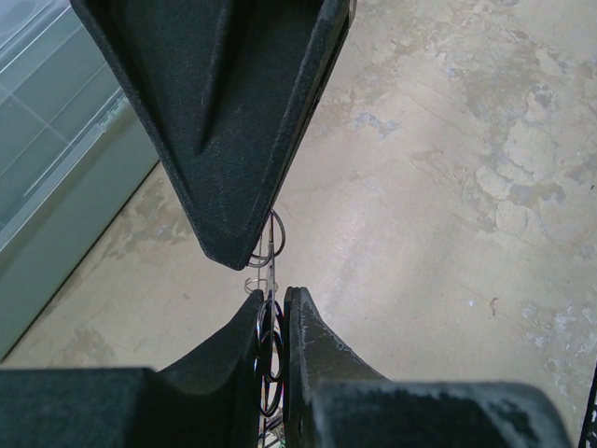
Assess if the surface at (x=465, y=175) is at a larger distance from the camera than the surface at (x=578, y=278). Write 1 for yes and 0 for no. 1
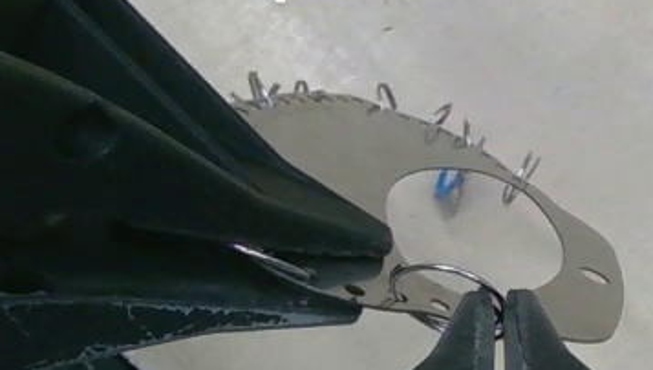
Assess if the surface at (x=483, y=74) is at a larger distance from the camera than the surface at (x=171, y=116). Write 1 for yes and 0 for no. 1
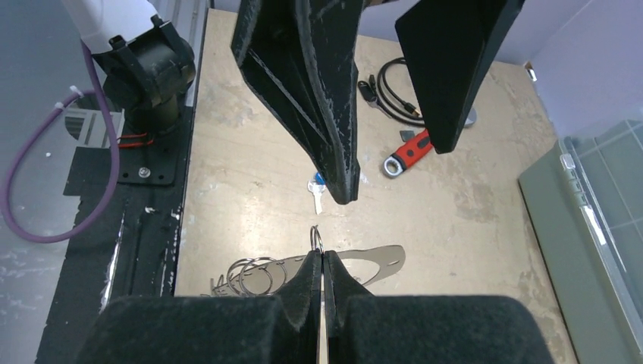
Assess if the surface at (x=154, y=252) is at a larger distance from the camera than the surface at (x=189, y=93). Write 1 for yes and 0 for no. 0
